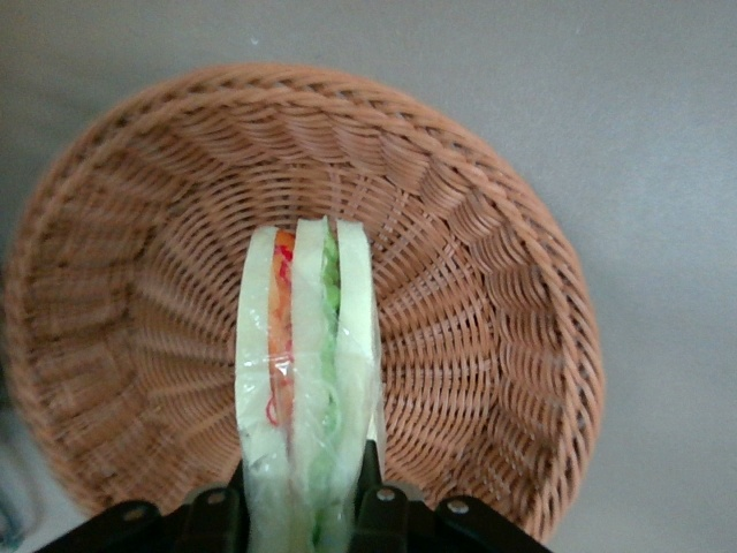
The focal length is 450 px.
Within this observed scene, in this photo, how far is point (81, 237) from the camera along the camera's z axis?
0.218 m

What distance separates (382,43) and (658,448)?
26.2 cm

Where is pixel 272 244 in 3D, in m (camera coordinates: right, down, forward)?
(-0.035, -0.013, 0.159)

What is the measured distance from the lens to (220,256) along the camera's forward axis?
9.47 inches

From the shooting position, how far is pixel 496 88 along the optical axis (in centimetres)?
21.5

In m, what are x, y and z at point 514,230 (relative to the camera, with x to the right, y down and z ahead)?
(0.059, -0.021, 0.186)

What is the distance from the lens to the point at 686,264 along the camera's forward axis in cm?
22.3

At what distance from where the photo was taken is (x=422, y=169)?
0.197m

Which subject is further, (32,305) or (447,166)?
(32,305)

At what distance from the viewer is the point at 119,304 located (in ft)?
0.801

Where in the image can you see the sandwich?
(306,369)

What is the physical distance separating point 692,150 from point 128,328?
304mm

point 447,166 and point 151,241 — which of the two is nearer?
point 447,166

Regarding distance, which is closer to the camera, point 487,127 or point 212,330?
point 487,127

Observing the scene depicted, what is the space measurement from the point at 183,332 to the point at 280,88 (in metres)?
0.147

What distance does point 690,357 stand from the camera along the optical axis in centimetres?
23.3

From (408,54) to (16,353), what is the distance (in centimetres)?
24.2

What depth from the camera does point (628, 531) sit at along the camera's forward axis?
0.860 ft
